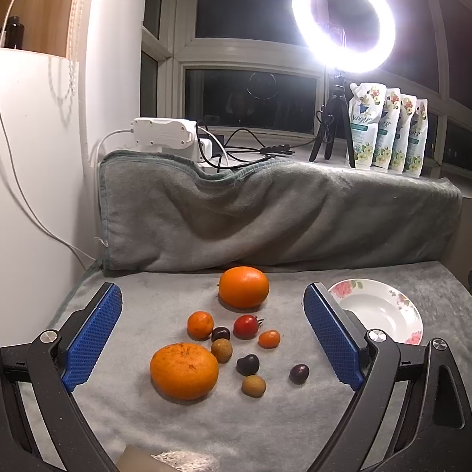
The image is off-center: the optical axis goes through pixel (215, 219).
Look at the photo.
1. I need the 3D location of the power strip in the camera's coordinate frame (x right, y down, z forward). What is it in inches?
(-3.4, -5.6, 16.2)
